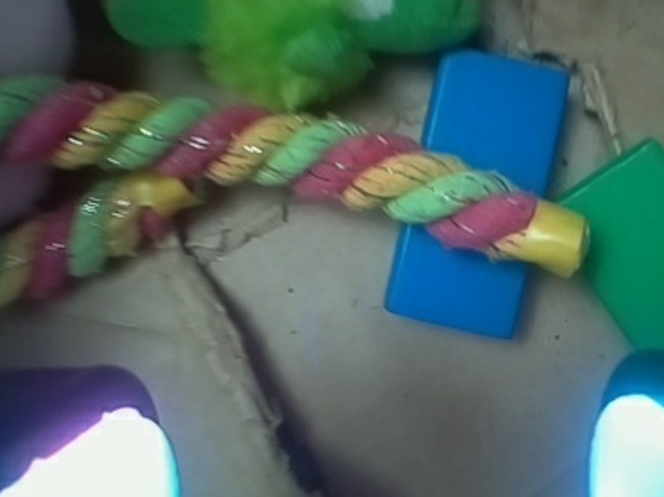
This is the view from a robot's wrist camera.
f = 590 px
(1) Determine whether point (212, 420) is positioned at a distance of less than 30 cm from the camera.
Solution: Yes
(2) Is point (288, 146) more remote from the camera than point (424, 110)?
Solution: No
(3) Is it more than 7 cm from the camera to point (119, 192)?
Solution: Yes
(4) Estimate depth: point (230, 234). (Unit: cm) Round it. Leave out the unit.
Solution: 15
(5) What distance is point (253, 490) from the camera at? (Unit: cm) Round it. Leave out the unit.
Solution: 15
